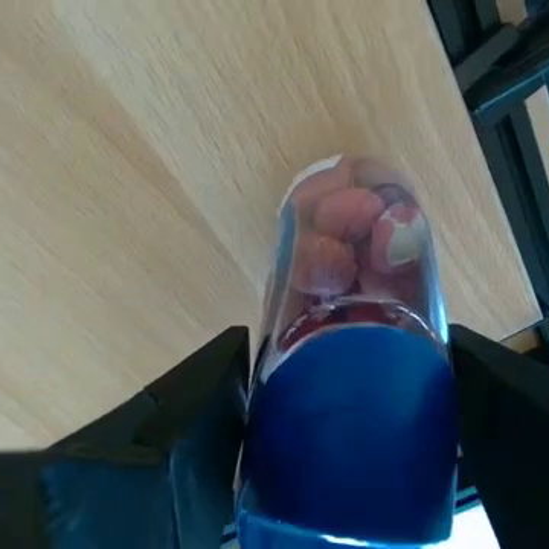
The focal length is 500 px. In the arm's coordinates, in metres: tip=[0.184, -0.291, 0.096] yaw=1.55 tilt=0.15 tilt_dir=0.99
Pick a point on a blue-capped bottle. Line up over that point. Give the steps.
Blue-capped bottle: at (351, 435)
Going straight down, the gripper lands at: (338, 358)
Offset right in the picture ≈ -0.004 m
Offset up in the picture ≈ 0.006 m (measured parallel to the ground, though from here the point appears below the landing spot)
Picture right, in the arm's axes = (cos(yaw), sin(yaw)) = (cos(1.55), sin(1.55)) = (0.021, 1.000)
Picture up, in the arm's axes = (-sin(yaw), cos(yaw)) = (-1.000, 0.021)
Move = offset right · picture right + offset up · picture up = -0.004 · (0.021, 1.000) + 0.006 · (-1.000, 0.021) = (-0.006, -0.004) m
New position = tip + move = (0.184, -0.291) + (-0.006, -0.004) = (0.178, -0.295) m
Distance to move = √((-0.006)² + (-0.004)²) = 0.007 m
Already lined up (within 0.02 m)? 0.007 < 0.02, so yes
